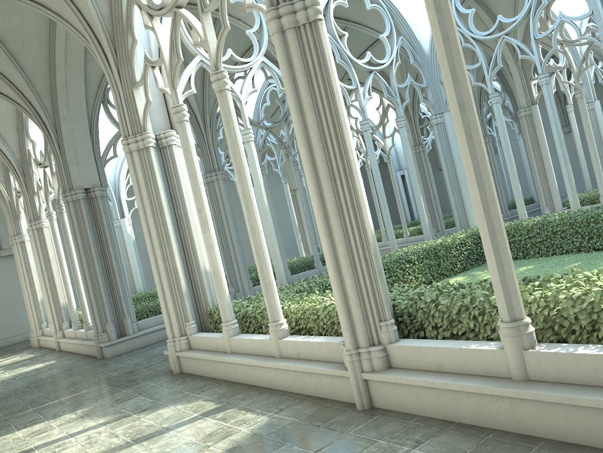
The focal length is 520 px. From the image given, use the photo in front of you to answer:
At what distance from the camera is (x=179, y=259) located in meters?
8.84

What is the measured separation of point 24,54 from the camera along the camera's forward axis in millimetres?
11472

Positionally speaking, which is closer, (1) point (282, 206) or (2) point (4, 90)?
(2) point (4, 90)

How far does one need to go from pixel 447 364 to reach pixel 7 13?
11.1 meters

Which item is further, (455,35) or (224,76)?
(224,76)

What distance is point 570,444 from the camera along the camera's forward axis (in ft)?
11.7

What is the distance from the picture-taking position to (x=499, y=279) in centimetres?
398

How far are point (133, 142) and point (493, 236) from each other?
262 inches

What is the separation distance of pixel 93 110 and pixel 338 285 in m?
10.1

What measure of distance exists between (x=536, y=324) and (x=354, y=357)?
169cm

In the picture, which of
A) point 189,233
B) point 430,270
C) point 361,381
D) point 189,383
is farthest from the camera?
point 430,270

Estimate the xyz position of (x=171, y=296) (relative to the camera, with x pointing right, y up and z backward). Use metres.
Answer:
(-2.20, -1.19, -8.81)

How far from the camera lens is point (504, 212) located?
23.2m

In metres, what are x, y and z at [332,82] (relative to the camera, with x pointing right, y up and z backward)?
(0.30, 1.40, -5.11)

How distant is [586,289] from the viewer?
395 centimetres

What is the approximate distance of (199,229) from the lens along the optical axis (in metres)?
9.42

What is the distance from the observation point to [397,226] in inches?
1177

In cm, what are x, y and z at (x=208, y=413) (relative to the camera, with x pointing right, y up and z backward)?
(-110, -221, -619)

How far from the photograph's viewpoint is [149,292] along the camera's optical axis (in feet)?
68.9

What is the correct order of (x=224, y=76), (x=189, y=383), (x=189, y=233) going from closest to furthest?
1. (x=224, y=76)
2. (x=189, y=383)
3. (x=189, y=233)

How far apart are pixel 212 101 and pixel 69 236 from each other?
17.6ft

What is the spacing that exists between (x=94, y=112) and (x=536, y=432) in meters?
12.2

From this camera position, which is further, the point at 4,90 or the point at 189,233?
the point at 4,90
